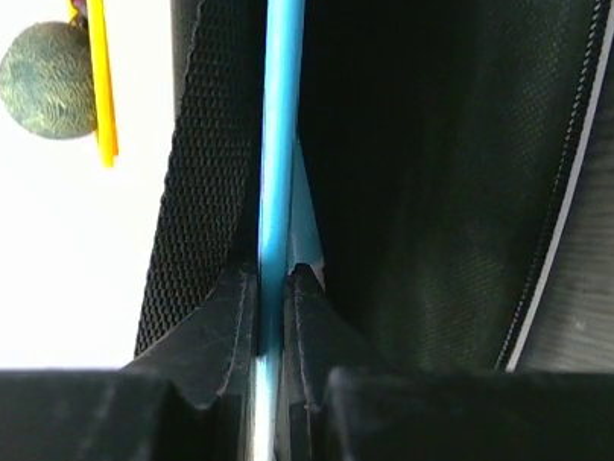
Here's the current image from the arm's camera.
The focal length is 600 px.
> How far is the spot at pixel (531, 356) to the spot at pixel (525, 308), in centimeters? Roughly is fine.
2
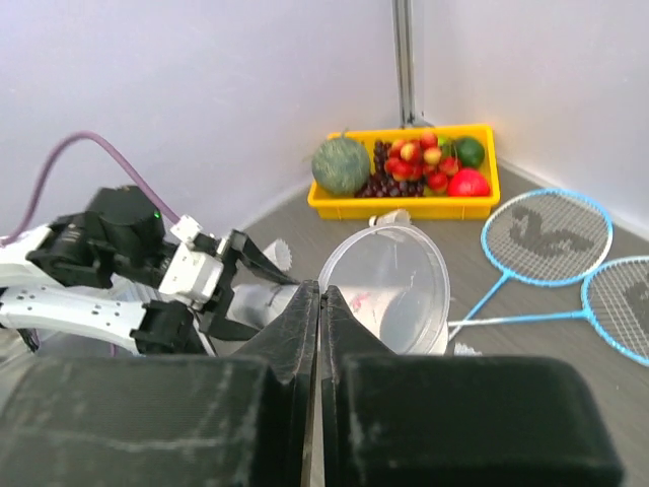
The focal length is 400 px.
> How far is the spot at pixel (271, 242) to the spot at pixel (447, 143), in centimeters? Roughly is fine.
43
